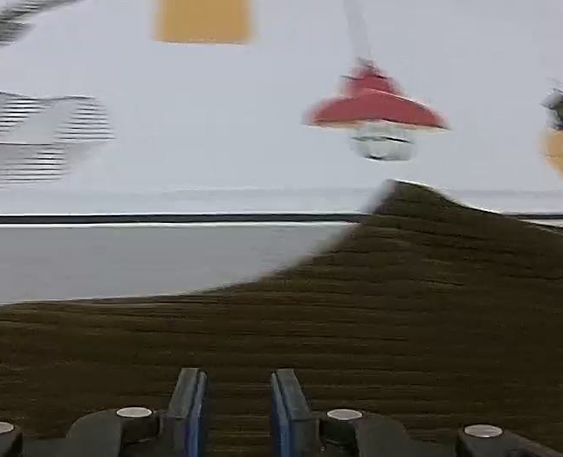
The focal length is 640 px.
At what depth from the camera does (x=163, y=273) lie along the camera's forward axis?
0.969 feet

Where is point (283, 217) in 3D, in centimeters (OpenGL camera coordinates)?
(0.1, 0.6, -32.4)

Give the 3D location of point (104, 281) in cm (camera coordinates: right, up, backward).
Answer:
(-8.1, -2.4, -28.9)

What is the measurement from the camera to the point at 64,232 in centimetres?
30.2

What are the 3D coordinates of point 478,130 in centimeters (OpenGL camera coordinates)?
(11.9, 5.8, -37.6)

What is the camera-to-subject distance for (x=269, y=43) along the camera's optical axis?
392 mm

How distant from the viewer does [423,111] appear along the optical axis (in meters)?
0.378

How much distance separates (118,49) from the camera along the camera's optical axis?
0.374 metres

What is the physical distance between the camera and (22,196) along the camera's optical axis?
31.1 centimetres

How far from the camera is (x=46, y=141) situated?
332 mm

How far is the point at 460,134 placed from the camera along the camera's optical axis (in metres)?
0.372

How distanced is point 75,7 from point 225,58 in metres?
0.109

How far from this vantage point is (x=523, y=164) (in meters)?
0.366

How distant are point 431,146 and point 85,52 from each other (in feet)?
0.693

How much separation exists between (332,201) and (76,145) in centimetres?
13.8

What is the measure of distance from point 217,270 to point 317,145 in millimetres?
97

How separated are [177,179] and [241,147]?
0.040 metres
